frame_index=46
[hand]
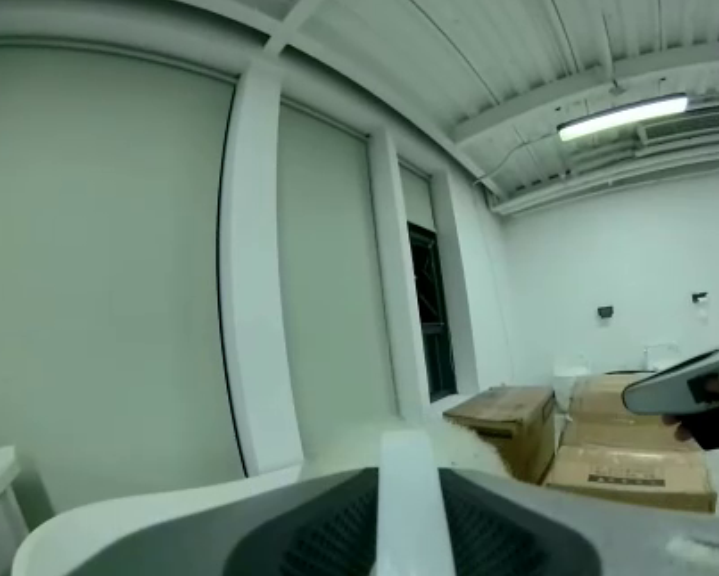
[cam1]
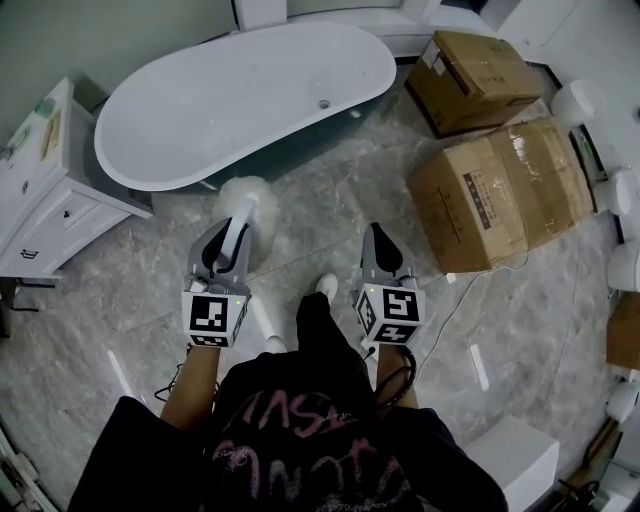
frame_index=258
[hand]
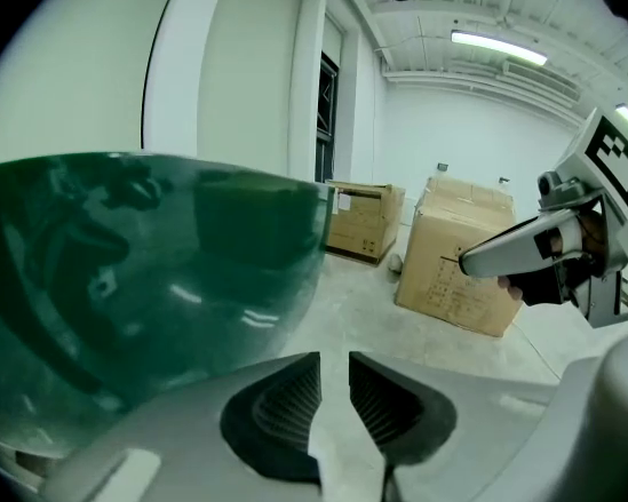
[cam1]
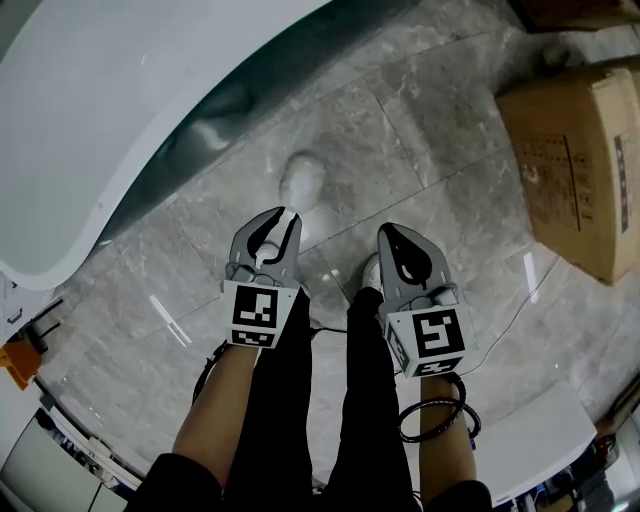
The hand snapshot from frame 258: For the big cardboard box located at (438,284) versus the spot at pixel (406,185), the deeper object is the spot at pixel (406,185).
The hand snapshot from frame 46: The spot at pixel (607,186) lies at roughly 7 ft from the camera.
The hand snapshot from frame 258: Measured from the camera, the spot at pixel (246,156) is 3 ft away.
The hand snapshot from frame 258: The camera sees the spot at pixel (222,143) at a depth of 3 ft.
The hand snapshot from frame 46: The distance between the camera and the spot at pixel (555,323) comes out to 8 ft.
